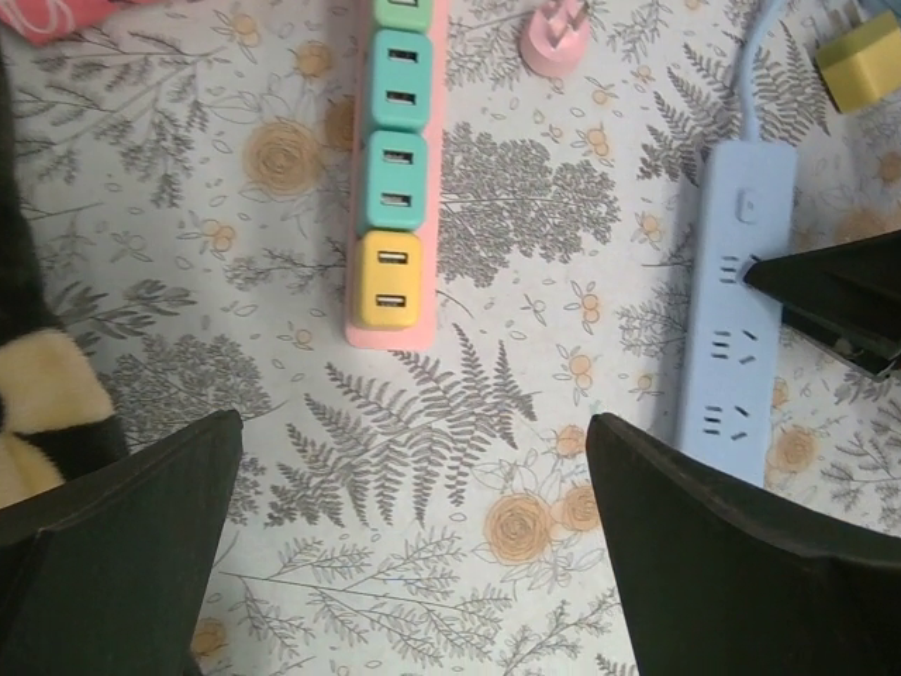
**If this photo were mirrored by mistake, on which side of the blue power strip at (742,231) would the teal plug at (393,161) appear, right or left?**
right

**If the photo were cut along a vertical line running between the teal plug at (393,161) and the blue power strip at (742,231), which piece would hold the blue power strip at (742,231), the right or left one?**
right

